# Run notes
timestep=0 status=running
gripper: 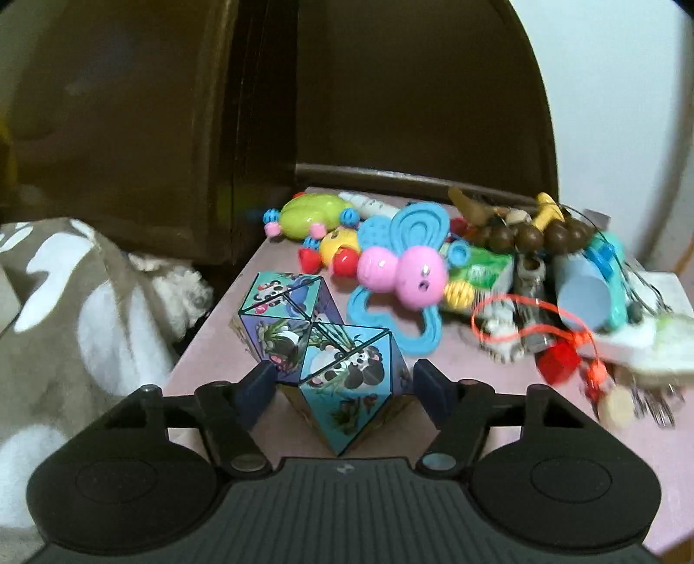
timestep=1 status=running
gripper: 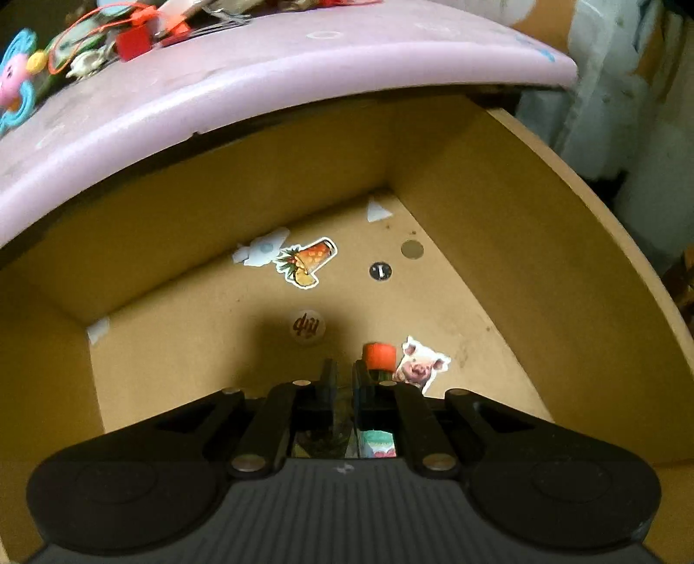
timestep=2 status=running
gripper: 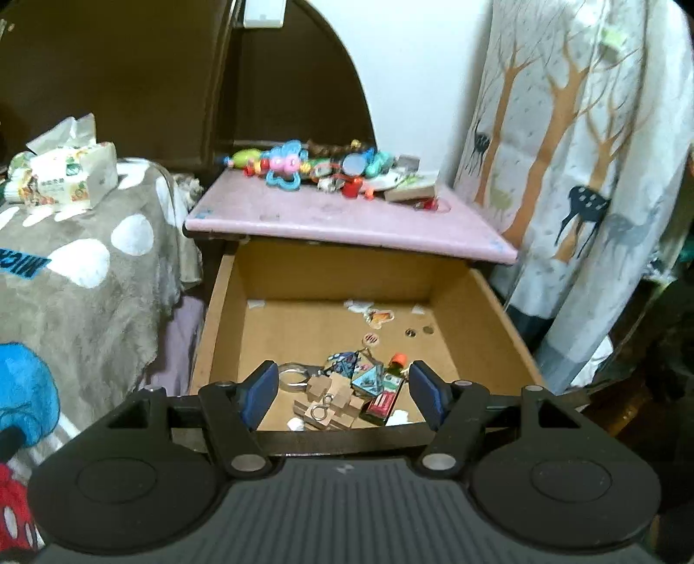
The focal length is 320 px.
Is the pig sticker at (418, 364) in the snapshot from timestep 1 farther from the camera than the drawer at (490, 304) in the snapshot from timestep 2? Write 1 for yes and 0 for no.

0

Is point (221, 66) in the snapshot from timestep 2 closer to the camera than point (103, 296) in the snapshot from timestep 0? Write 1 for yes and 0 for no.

0

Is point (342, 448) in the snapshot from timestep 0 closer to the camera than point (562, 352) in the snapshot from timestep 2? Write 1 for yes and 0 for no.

1

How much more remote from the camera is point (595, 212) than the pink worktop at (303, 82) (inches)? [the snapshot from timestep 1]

1.0

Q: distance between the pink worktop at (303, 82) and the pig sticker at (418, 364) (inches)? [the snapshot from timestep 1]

7.9

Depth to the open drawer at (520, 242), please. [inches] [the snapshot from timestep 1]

7.0

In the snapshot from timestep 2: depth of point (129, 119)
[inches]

17.3

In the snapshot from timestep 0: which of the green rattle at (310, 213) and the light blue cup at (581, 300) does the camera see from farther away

green rattle

